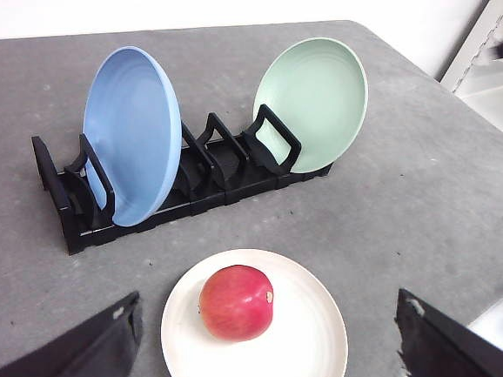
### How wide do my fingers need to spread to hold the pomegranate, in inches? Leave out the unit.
3.0

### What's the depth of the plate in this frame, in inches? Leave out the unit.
17.0

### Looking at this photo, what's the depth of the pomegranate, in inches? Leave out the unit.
15.5

